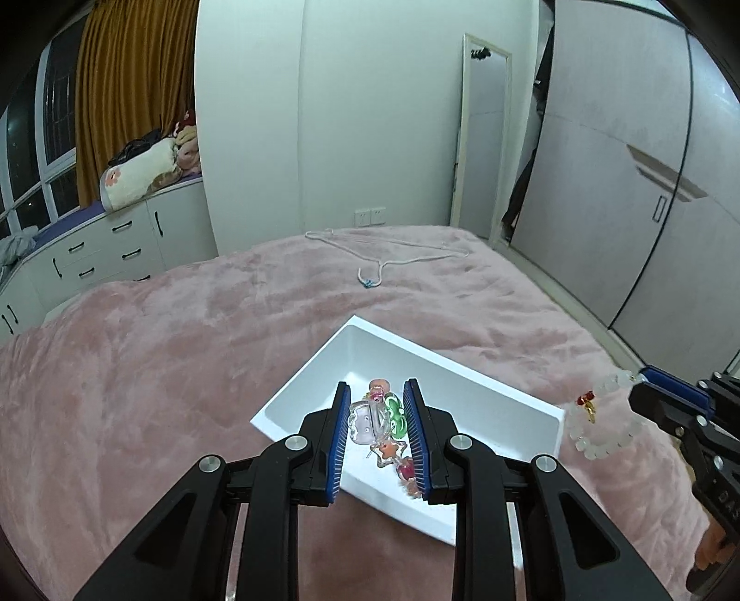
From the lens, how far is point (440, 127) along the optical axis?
1.132 metres

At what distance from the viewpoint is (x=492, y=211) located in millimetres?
1601

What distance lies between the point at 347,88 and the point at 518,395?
1.181m

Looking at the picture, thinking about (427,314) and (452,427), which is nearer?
(452,427)

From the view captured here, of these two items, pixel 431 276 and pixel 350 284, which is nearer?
pixel 350 284

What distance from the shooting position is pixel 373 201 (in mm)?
1278

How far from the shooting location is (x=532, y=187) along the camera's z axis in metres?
1.425

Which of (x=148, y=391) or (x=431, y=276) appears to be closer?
(x=148, y=391)

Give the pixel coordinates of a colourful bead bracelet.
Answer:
(386, 428)

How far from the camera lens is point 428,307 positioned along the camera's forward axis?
1.628ft

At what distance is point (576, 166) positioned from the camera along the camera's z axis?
3.574ft

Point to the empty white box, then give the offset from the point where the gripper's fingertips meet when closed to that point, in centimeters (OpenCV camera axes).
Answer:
(467,389), offset (10.8, 4.6, 17.4)

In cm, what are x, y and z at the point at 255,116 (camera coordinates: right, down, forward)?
(-41.8, -72.0, 75.9)

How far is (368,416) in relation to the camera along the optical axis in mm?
119

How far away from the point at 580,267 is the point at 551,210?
0.382 meters

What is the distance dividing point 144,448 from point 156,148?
1.346m

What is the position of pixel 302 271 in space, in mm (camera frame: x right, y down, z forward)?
(-140, -94, 552)

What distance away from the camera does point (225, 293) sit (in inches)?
19.74

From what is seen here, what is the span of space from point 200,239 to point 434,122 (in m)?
1.305
